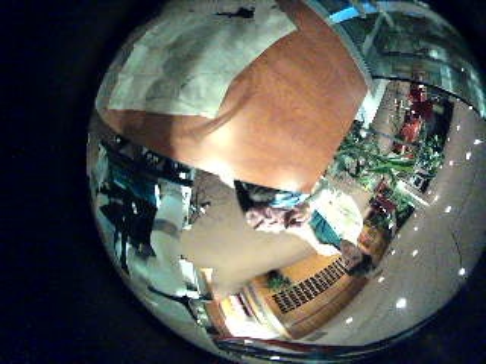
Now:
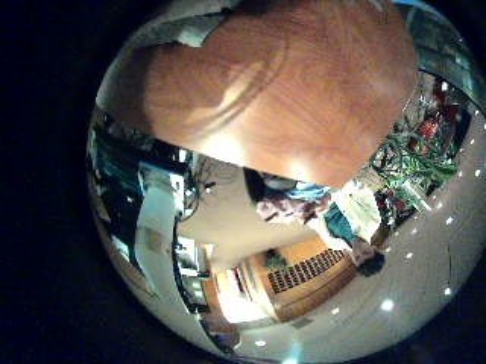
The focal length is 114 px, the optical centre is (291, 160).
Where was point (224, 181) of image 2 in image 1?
[218, 201]
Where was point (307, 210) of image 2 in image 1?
[288, 217]
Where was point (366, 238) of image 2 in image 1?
[352, 241]
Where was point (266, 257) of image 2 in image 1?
[268, 278]
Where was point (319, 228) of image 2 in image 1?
[308, 237]
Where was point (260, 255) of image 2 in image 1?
[262, 277]
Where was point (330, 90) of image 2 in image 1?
[272, 130]
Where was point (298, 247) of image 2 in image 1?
[300, 266]
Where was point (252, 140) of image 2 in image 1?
[233, 162]
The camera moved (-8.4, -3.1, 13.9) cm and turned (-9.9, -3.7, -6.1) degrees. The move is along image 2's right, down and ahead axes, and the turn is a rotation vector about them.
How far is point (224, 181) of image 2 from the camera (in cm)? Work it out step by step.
Same point in image 1: (218, 201)
Lens distortion: too large to triangulate
Depth ≈ 108.0 cm
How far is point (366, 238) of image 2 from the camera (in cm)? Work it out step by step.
Same point in image 1: (352, 241)
Lens distortion: too large to triangulate
Depth ≈ 57.0 cm
